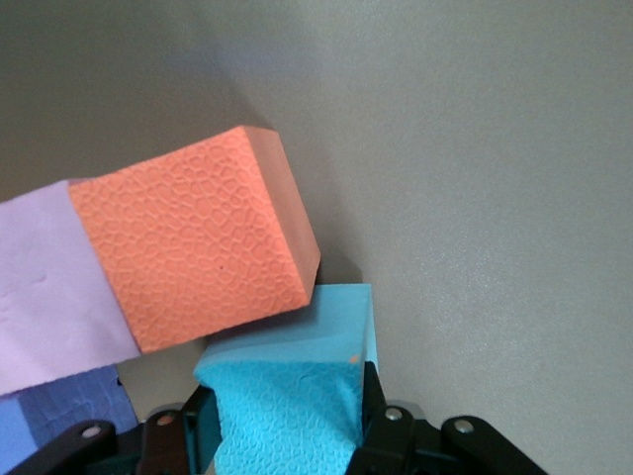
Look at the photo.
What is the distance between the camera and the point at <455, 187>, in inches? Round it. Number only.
7
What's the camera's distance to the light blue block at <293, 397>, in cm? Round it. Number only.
13
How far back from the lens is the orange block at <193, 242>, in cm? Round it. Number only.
12
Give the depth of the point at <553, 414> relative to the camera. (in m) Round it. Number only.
0.19
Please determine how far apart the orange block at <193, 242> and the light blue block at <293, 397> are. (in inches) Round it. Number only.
2
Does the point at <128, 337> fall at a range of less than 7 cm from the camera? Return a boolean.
false
